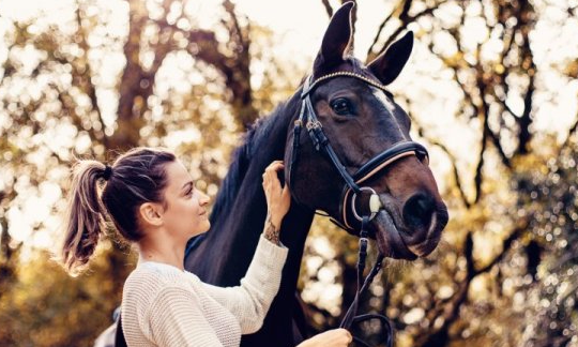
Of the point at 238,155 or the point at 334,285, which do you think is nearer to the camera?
the point at 238,155

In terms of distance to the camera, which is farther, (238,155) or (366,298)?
(366,298)

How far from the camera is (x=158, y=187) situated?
2142 mm

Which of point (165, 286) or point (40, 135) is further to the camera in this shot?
point (40, 135)

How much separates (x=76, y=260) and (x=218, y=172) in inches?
247

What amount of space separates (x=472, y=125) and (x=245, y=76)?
113 inches

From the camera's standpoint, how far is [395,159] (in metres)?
2.39

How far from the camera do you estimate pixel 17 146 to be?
7483 millimetres

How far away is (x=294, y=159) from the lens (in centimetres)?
266

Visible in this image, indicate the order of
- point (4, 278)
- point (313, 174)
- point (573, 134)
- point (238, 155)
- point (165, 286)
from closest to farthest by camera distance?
point (165, 286) → point (313, 174) → point (238, 155) → point (573, 134) → point (4, 278)

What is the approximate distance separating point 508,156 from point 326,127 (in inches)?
260

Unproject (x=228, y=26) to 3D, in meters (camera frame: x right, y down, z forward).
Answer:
(-0.72, -1.75, 8.79)

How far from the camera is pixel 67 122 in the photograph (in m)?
8.45

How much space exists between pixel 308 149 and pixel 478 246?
6790 millimetres

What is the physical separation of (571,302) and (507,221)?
268 centimetres

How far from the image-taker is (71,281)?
8818mm

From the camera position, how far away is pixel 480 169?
28.6 ft

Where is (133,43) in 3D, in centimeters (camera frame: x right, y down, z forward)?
(-176, -147, 841)

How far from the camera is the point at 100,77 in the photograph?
8592 millimetres

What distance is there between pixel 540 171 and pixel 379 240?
4.39 m

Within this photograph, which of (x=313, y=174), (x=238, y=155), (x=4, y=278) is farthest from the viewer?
(x=4, y=278)

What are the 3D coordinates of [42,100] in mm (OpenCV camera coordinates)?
(-2614, -775, 7895)

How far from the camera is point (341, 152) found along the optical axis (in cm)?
258
